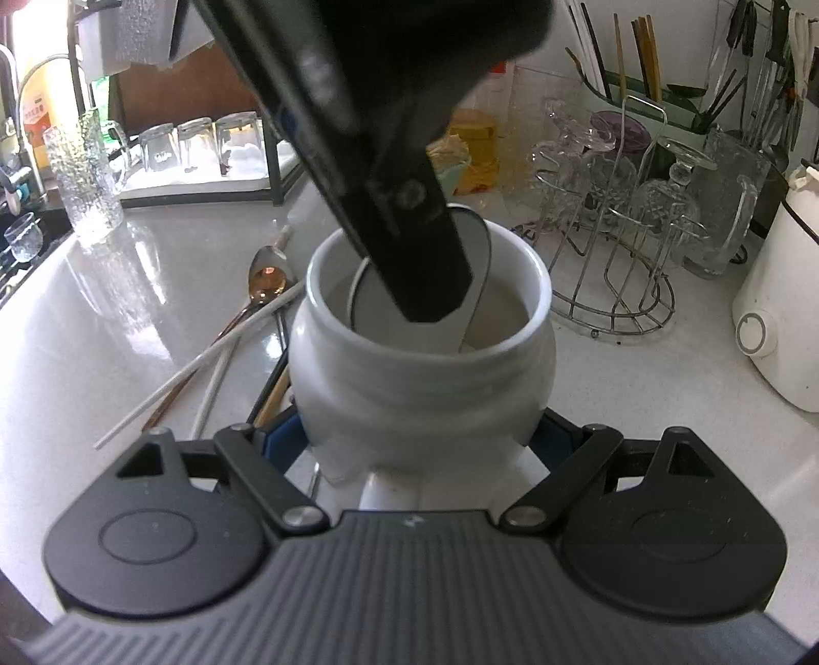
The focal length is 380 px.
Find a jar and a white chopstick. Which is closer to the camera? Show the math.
Jar: at (373, 405), depth ≈ 7.8 cm
White chopstick: at (177, 377), depth ≈ 20.8 cm
Comparison: 7.8 < 20.8
Closer: jar
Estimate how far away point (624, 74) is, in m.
0.320
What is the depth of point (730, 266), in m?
0.365
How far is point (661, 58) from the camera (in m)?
0.326
